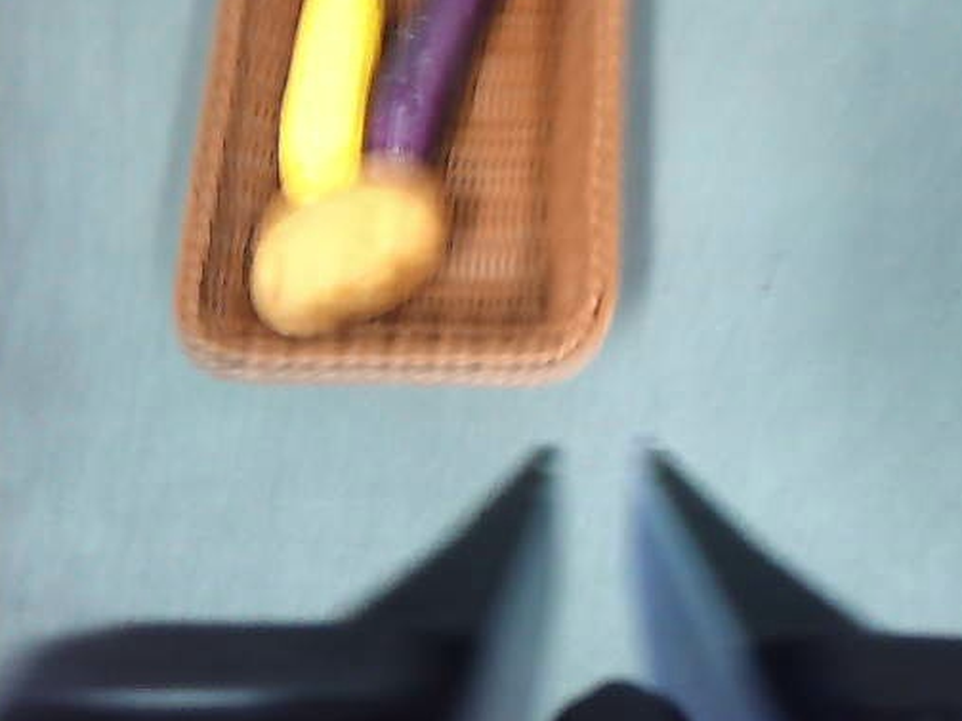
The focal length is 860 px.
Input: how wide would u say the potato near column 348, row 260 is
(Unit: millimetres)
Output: 60
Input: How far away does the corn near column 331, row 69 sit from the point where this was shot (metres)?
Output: 0.428
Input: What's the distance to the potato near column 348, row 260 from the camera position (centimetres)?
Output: 38.5
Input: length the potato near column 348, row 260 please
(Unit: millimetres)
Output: 95
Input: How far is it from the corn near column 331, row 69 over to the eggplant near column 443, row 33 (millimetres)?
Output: 59
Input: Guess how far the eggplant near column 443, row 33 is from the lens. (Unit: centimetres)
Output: 43.6
